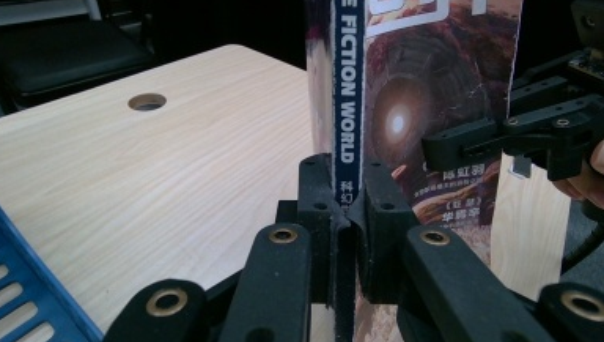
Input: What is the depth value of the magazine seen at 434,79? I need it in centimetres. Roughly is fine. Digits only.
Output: 18
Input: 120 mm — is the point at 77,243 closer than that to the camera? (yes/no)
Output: No.
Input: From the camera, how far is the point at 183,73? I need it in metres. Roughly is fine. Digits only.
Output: 0.55
